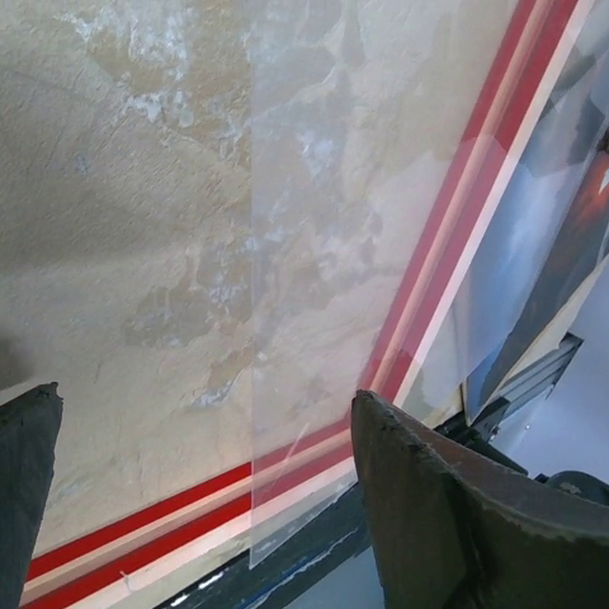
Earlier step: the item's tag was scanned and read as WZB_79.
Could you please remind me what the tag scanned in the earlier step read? The tag read WZB_79.
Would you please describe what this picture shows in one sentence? A close-up, tilted view shows two dark gripper fingers in front of a worn, beige textured surface with red stripes along its edges, partly covered by a clear sheet, with a dark picture at the right.
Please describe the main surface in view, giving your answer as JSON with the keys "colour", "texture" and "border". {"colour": "beige", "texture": "rough and patchy", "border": "red stripes"}
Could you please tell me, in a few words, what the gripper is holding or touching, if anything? Nothing clearly held
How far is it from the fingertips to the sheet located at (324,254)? 0.096 meters
